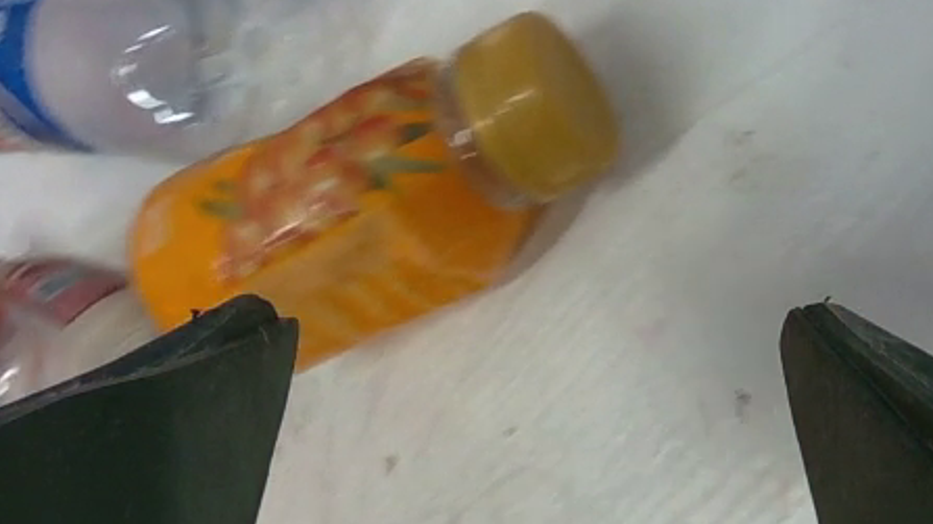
### What's the end-to-end length of the bottle at pixel (360, 218)?
11.7 centimeters.

### What's the distance to the bottle at pixel (360, 218) from the camera position?
19.2 centimeters.

### Please report the distance between the lens and the cap at pixel (531, 97).
18.8 centimeters.

